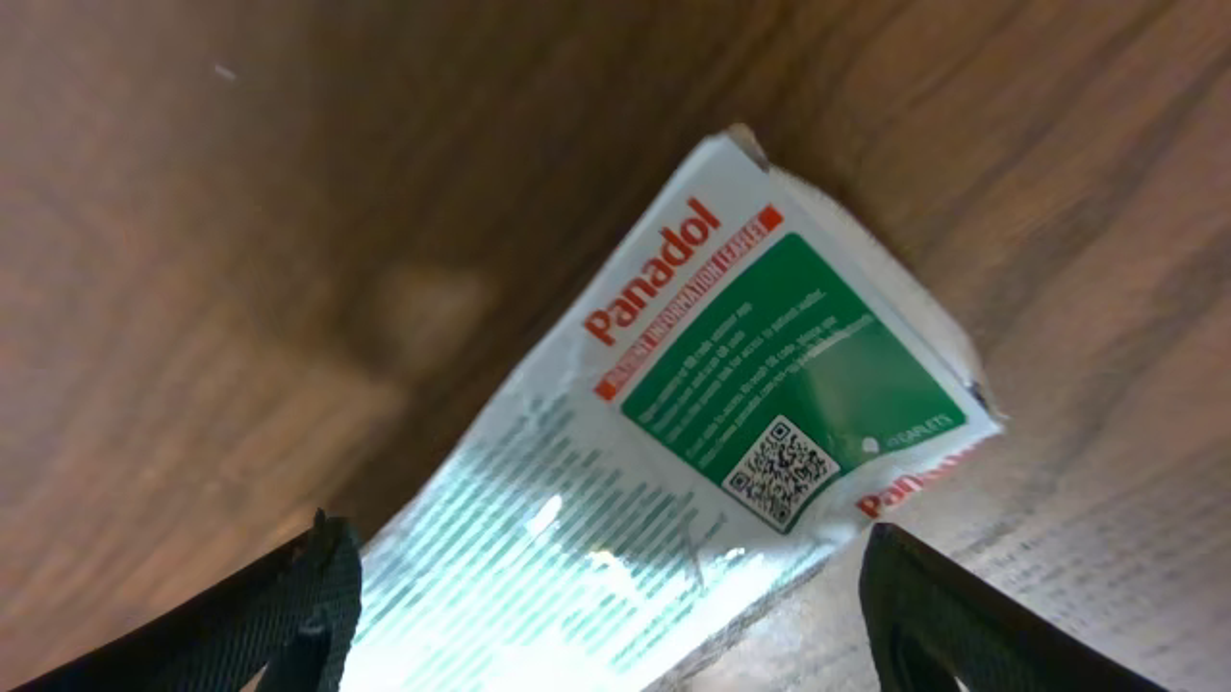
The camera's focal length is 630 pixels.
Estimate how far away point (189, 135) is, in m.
0.12
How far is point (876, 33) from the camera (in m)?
0.10
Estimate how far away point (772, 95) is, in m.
0.10
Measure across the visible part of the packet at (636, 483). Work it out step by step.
Real span ≈ 6.5 cm
Opposite edges: (508, 378), (769, 593)
Span in pixels = sqrt((769 - 508)^2 + (593 - 378)^2) = 338 px
